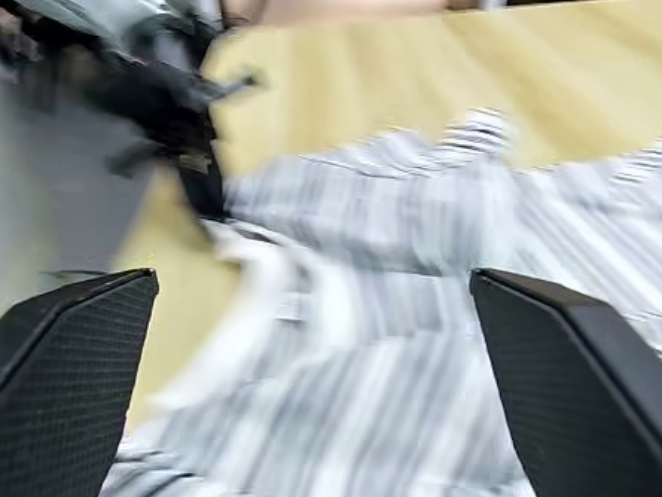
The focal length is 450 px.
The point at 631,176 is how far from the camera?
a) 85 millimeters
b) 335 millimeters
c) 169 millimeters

b)

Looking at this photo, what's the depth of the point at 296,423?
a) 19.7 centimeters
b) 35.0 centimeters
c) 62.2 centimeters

a)

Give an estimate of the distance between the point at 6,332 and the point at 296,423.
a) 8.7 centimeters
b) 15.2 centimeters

b)

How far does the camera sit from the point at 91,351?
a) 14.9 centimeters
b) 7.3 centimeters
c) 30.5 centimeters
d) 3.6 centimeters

b)

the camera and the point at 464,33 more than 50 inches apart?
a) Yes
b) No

b)

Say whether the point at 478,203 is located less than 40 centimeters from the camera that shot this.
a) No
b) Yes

b)

